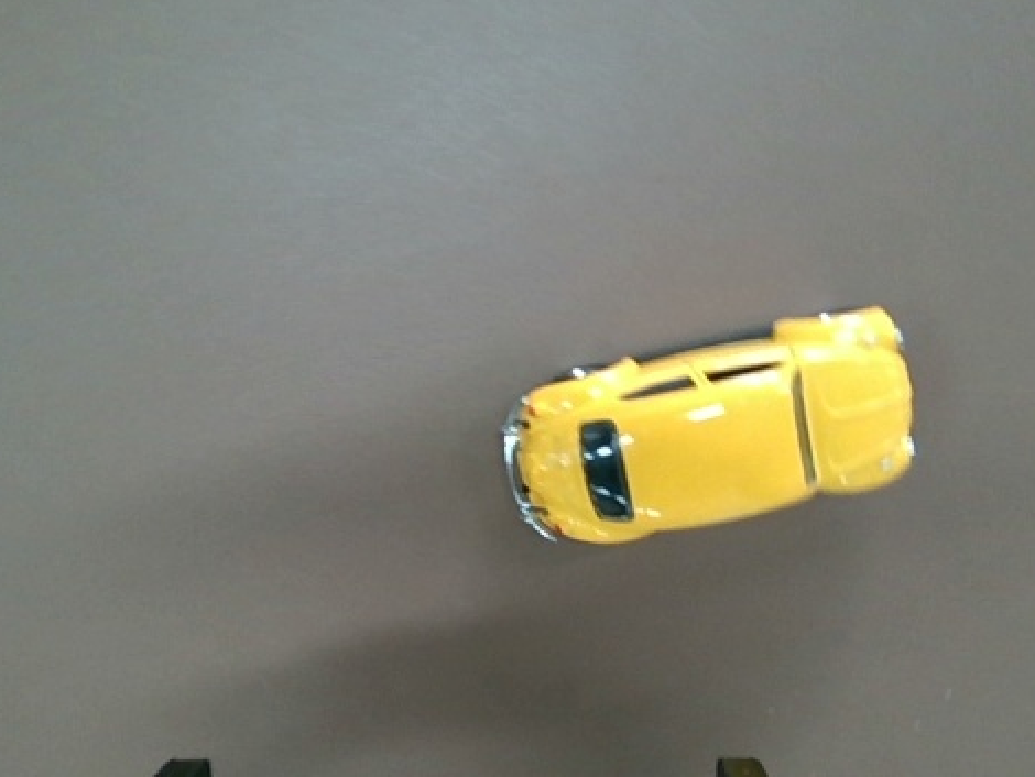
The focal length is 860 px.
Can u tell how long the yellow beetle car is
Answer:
approximately 10.8 cm
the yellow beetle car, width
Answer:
approximately 4.6 cm
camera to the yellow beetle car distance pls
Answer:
approximately 20.9 cm
